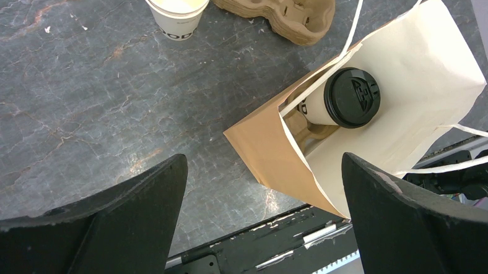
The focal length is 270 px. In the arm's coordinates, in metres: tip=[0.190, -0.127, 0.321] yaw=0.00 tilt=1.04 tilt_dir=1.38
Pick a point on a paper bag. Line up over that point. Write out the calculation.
Paper bag: pixel (414, 54)
Going straight down, the gripper lands at: (209, 161)
Error right in the picture ≈ 0.215 m
Error up in the picture ≈ 0.122 m
Picture right, in the arm's axes = (cos(yaw), sin(yaw)) = (cos(0.00), sin(0.00)) = (1.000, 0.000)
Picture up, in the arm's axes = (-sin(yaw), cos(yaw)) = (0.000, 1.000)
Move = error right × picture right + error up × picture up = 0.215 × (1.000, 0.000) + 0.122 × (0.000, 1.000) = (0.215, 0.122) m
New position = tip + move = (0.190, -0.127) + (0.215, 0.122) = (0.405, -0.005) m
Distance to move = √(0.215² + 0.122²) = 0.247 m
Lined up already (within 0.02 m)? 0.247 ≥ 0.02, so no
